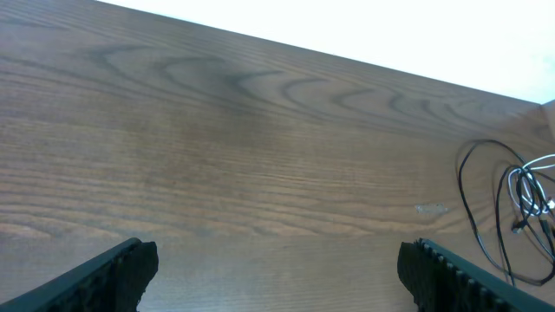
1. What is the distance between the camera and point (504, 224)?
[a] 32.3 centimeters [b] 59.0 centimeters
[b]
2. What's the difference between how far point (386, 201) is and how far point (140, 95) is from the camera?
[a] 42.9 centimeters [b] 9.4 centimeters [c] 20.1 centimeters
[b]
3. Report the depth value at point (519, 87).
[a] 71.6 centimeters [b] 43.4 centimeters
[a]
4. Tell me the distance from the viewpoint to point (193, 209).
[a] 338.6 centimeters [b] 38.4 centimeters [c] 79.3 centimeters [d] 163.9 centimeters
[b]
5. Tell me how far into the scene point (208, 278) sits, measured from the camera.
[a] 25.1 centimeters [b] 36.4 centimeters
[b]
